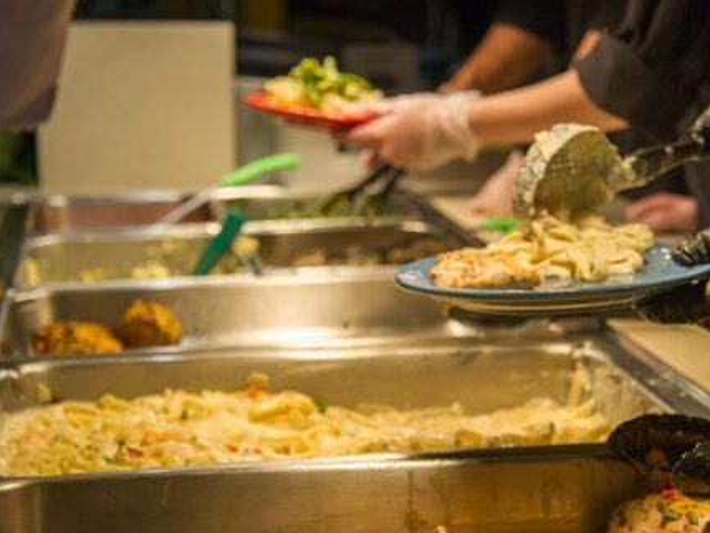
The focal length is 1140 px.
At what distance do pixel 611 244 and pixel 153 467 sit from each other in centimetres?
74

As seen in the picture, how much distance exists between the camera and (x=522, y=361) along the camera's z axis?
217 centimetres

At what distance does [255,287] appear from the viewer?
269 cm

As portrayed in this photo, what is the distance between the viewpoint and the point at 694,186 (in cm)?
318

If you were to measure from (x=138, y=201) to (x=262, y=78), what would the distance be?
95cm

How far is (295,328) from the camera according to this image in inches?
106

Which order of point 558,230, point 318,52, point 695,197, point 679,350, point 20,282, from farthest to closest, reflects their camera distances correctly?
point 318,52, point 695,197, point 20,282, point 679,350, point 558,230

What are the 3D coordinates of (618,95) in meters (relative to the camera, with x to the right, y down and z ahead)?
(0.62, -0.41, 2.69)

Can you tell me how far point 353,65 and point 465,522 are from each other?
3.22 meters

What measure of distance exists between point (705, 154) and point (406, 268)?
647 mm

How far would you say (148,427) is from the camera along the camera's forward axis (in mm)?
1950

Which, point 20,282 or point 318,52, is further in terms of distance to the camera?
point 318,52

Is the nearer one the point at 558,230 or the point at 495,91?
the point at 558,230

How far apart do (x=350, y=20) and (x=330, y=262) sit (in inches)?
228

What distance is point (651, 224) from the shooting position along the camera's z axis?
331 cm

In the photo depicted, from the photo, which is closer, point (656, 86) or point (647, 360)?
point (647, 360)

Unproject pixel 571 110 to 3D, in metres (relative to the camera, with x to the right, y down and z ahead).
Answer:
(0.54, -0.39, 2.80)

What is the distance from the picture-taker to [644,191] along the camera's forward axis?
155 inches

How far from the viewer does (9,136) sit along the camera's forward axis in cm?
431

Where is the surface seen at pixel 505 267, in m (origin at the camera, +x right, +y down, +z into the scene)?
(0.21, 0.00, 1.55)

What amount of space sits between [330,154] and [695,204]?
5.51 feet

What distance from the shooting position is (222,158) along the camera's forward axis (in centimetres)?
446

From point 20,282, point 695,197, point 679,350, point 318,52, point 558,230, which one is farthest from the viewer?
point 318,52
